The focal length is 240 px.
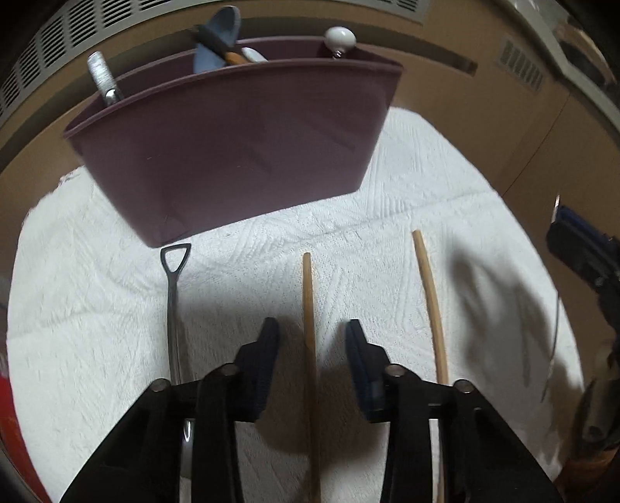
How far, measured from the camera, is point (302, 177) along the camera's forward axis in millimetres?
145

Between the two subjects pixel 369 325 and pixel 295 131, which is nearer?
pixel 295 131

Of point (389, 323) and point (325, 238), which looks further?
point (325, 238)

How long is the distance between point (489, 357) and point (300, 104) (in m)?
0.20

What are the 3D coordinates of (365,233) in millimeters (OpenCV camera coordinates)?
(38, -19, 163)

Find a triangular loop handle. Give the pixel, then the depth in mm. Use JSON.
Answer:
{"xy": [173, 294], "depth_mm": 129}

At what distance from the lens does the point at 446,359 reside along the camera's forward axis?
4.95 inches

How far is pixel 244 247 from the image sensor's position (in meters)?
0.15

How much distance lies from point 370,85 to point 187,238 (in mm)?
149

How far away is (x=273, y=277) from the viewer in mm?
142

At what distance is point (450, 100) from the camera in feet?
0.92

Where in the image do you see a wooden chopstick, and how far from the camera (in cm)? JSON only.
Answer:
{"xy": [309, 309], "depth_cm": 13.4}

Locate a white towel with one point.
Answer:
(97,279)

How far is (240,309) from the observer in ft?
0.43

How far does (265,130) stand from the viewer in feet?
0.34

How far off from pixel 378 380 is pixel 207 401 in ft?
0.19

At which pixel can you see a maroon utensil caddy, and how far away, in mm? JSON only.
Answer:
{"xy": [240, 154], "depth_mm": 111}

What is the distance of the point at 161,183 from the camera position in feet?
0.34

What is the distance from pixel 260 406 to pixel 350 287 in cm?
9.2

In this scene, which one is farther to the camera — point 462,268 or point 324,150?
point 462,268

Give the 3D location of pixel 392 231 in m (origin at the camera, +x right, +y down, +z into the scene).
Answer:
(0.059, -0.022, 0.166)
